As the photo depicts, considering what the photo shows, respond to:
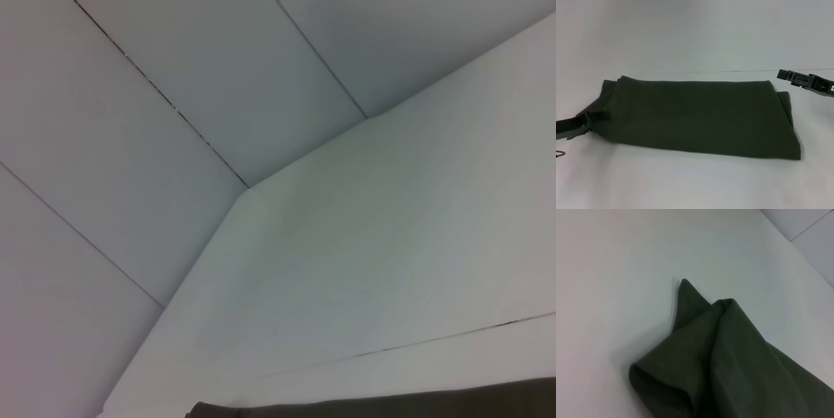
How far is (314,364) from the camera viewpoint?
1.757 feet

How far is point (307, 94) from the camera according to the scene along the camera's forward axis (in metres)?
1.049

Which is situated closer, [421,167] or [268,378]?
[268,378]

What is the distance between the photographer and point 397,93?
0.974m

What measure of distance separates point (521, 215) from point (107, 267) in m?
0.747

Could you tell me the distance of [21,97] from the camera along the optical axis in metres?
0.963

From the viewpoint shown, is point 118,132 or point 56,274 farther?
point 118,132

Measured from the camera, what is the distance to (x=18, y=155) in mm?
931

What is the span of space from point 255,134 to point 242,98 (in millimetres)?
89

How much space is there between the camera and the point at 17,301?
860mm

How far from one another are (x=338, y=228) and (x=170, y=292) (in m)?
0.469

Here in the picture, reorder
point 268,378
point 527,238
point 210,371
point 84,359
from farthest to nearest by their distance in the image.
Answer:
point 84,359 → point 210,371 → point 268,378 → point 527,238

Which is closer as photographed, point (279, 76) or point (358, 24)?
point (358, 24)

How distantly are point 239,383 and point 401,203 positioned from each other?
29.5cm

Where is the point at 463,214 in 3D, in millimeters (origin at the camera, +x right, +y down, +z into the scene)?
(189, 2, 551)

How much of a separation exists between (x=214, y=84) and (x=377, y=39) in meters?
0.366

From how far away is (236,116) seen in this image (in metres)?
1.155

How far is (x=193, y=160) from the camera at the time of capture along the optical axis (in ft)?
3.950

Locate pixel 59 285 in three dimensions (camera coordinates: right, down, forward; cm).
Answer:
(-38.5, 12.7, 91.6)

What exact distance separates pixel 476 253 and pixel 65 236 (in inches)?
28.75

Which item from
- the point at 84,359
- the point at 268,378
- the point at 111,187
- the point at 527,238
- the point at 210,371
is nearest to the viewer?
the point at 527,238

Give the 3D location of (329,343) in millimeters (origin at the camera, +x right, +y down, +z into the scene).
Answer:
(48, 136, 545)

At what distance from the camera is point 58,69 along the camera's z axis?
1033 millimetres
